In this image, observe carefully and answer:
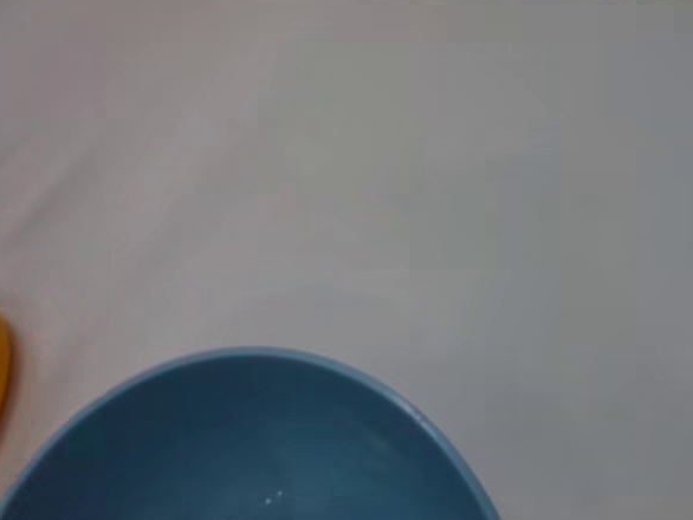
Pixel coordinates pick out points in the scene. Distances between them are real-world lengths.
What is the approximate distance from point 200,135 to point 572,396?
239 millimetres

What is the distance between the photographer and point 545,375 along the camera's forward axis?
268 mm

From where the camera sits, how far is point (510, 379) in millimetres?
270

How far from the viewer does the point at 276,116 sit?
0.382m

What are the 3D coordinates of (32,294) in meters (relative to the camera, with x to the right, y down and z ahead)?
(-0.153, 0.017, 0.352)

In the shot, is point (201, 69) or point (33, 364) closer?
point (33, 364)

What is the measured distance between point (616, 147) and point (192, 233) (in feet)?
0.651

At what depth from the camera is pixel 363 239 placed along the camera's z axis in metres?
0.321

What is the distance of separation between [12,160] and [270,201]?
0.616 feet

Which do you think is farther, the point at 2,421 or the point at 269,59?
the point at 269,59

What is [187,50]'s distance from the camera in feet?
1.474

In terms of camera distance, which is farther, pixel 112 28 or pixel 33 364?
pixel 112 28

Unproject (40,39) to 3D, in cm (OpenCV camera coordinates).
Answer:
(-21.8, -15.7, 51.2)

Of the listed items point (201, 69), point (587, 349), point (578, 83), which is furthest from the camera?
point (201, 69)

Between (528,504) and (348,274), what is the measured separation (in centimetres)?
11.8

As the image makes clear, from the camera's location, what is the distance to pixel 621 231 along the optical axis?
292 mm

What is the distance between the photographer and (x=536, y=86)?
344 mm

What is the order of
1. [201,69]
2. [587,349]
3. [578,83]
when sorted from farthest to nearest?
[201,69] → [578,83] → [587,349]

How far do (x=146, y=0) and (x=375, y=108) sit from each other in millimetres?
232

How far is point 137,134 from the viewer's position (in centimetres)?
41.1

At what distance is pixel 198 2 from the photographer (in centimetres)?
48.0

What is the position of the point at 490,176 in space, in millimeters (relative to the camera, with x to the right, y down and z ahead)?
(65, -38, 322)

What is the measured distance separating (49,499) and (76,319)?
14.4 centimetres
